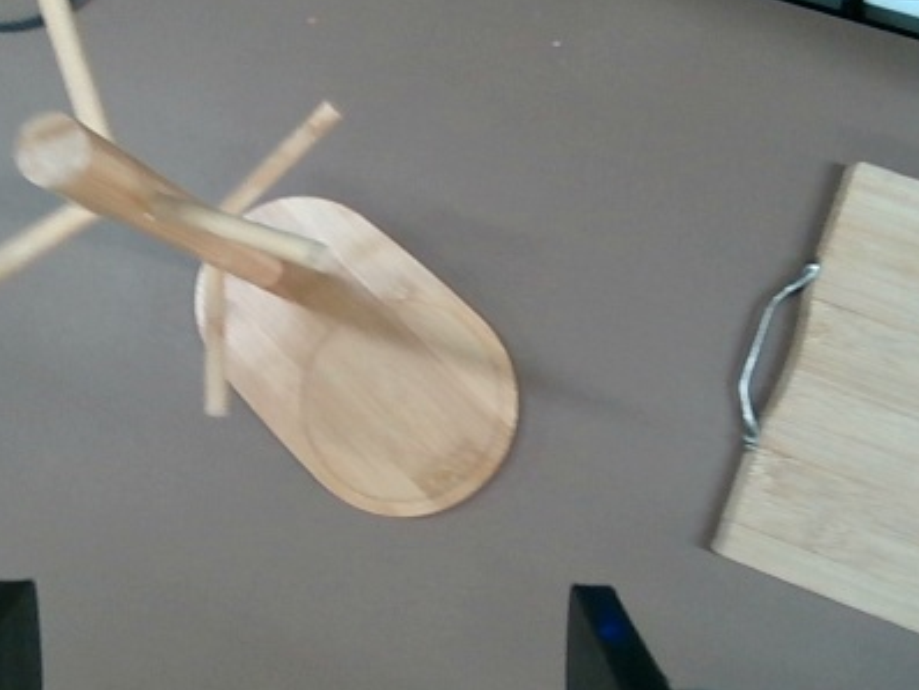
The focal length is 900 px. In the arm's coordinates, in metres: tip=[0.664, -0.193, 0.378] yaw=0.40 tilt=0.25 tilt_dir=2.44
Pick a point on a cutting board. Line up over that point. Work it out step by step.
Cutting board: at (878, 424)
Going straight down, the gripper lands at: (417, 485)
Offset right in the picture ~ 0.258 m
Offset up in the picture ~ 0.030 m
Picture right, in the arm's axes = (cos(yaw), sin(yaw)) = (cos(0.40), sin(0.40)) = (0.921, 0.389)
Picture up, in the arm's axes = (-sin(yaw), cos(yaw)) = (-0.389, 0.921)
Move = offset right * picture right + offset up * picture up = 0.258 * (0.921, 0.389) + 0.030 * (-0.389, 0.921) = (0.226, 0.128) m
Target = tip + move = (0.664, -0.193) + (0.226, 0.128) = (0.890, -0.065) m
Distance to move = sqrt(0.226**2 + 0.128**2) = 0.260 m
Lined up before moving (within 0.02 m)? 0.260 >= 0.02, so no
